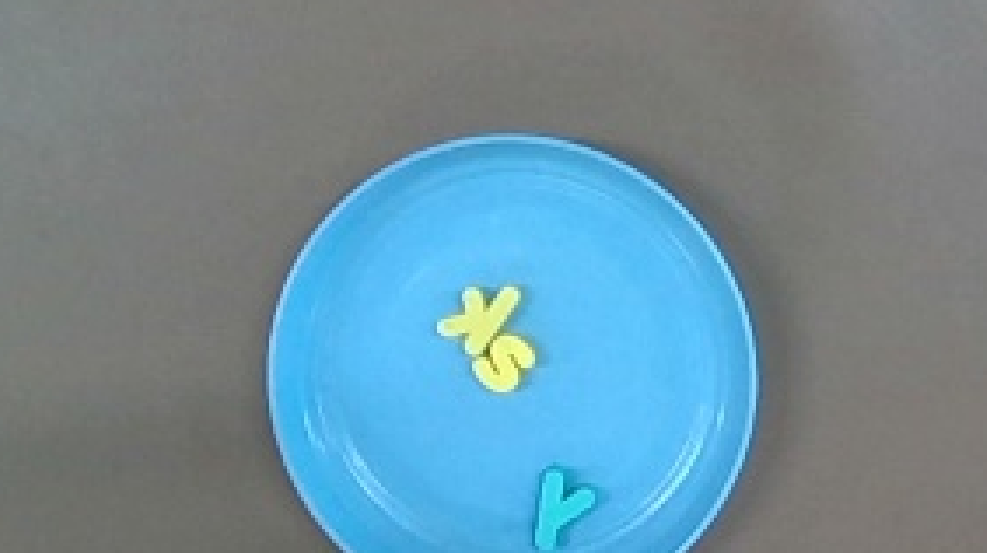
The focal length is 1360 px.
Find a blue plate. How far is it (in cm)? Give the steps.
Position in the image: (533, 498)
Opposite edges: (271, 378), (757, 378)
Size in pixels = 757 - 271 = 486 px
Physical size ≈ 19.7 cm
Depth = focal length × physical size / size in pixels = 1360 × 19.7 / 486 = 55.1 cm
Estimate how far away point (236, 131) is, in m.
0.564
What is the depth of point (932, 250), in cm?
56.2
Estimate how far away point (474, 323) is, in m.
0.558
